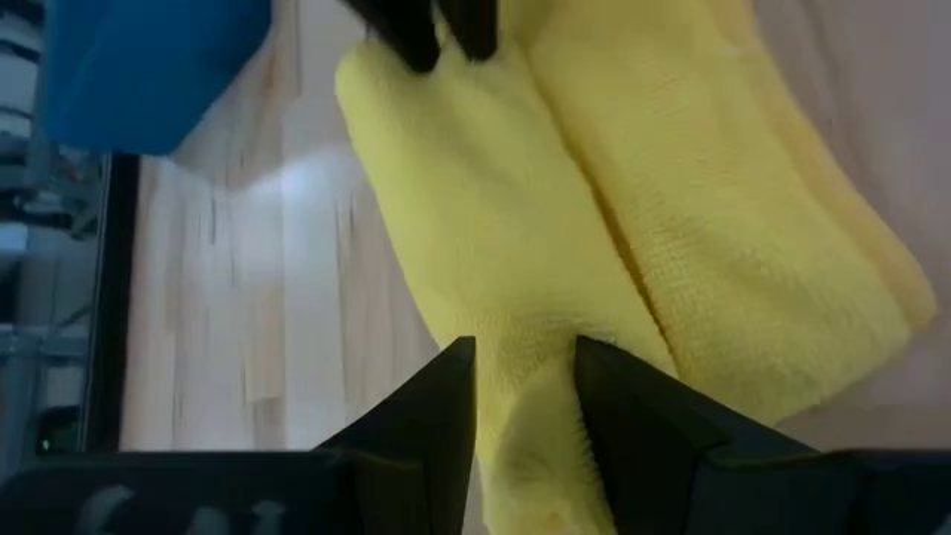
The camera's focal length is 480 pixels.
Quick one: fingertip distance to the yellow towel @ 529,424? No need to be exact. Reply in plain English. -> The gap is 16 millimeters.
